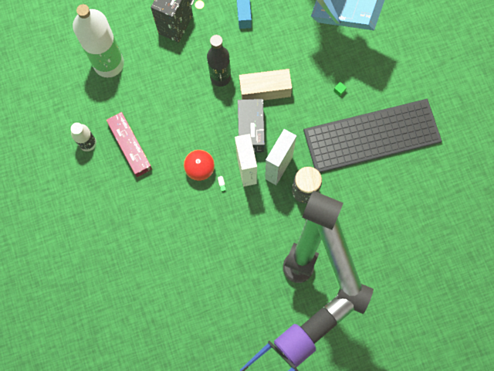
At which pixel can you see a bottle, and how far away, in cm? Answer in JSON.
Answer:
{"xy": [218, 62], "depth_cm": 184.3}

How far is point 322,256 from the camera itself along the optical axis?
1.866 meters

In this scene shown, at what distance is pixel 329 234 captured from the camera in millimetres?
1449

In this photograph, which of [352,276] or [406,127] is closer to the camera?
[352,276]

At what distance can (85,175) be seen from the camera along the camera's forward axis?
1929 mm

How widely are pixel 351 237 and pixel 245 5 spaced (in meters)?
0.715

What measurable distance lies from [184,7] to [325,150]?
1.804ft

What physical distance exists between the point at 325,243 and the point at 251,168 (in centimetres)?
36.5

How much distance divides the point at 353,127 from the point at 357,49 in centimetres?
24.2

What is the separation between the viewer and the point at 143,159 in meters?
1.901

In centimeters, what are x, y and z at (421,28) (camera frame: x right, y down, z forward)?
(50.3, -44.9, 202.4)

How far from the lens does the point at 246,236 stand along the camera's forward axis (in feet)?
6.174

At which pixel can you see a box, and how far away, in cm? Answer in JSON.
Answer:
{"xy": [171, 17], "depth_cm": 187.8}

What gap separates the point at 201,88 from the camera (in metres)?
1.987

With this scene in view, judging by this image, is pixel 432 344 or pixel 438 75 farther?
pixel 438 75

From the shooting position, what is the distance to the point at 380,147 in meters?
1.921

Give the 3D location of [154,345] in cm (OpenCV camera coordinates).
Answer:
(-23.8, 41.1, 181.4)

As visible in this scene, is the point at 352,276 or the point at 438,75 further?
the point at 438,75

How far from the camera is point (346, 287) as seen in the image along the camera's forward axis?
1524 millimetres
